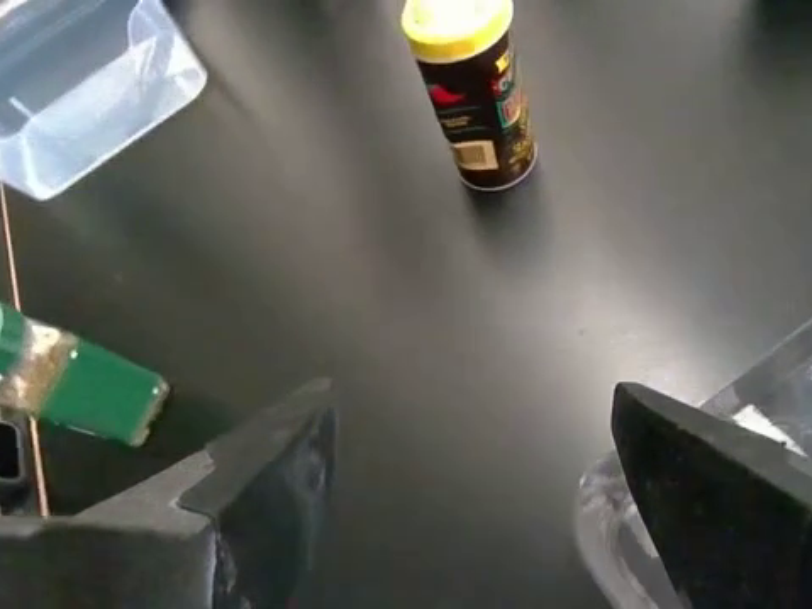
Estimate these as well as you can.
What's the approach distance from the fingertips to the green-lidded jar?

5.1 inches

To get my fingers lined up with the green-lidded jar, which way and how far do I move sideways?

left by 8.1 inches

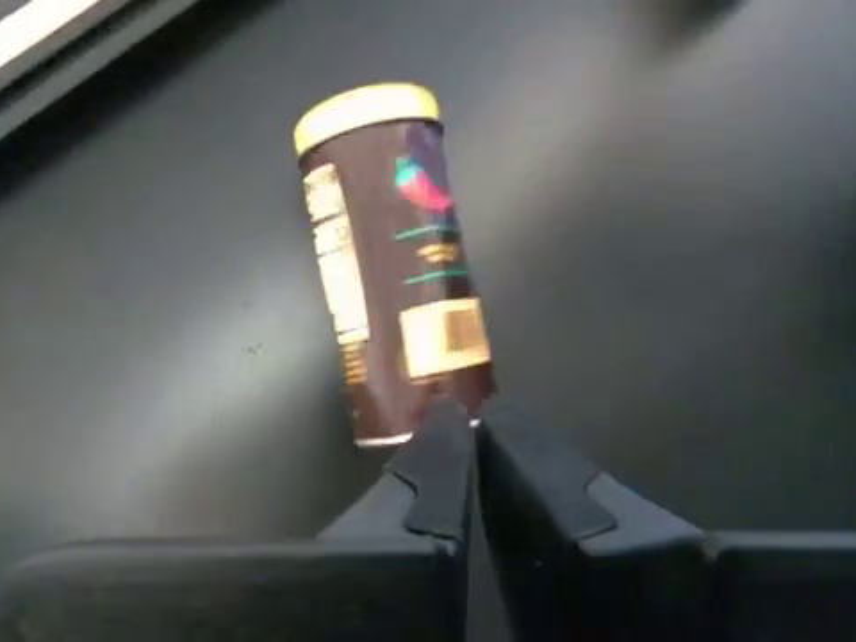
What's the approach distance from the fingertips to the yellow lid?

2.9 inches

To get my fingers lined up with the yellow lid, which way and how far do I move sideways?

left by 0.8 inches

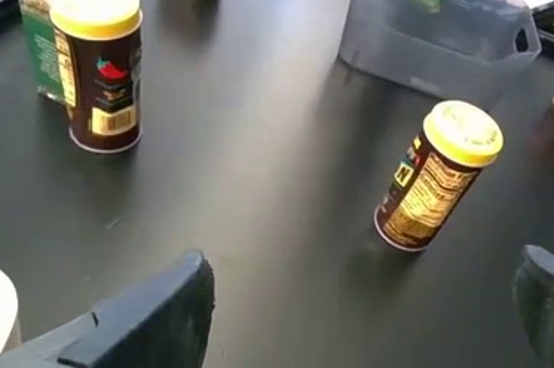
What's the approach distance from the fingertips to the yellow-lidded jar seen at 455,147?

8.1 inches

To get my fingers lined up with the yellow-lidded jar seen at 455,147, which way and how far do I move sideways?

right by 3.0 inches

